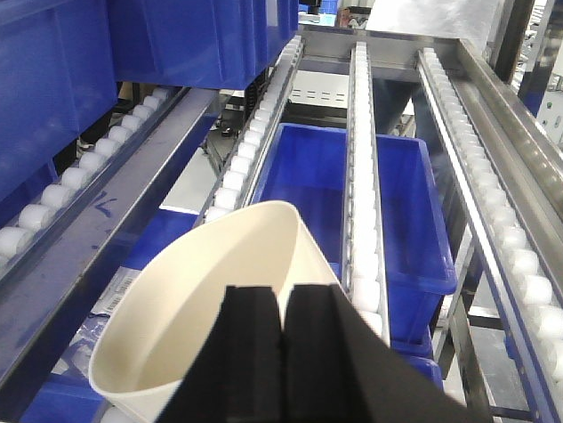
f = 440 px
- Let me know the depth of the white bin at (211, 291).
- 32.6 centimetres
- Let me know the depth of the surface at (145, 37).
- 59.0 centimetres
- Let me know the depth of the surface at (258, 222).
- 31.7 centimetres
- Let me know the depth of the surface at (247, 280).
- 33.5 centimetres
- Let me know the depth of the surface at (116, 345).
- 25.3 centimetres
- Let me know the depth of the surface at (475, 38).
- 117.4 centimetres
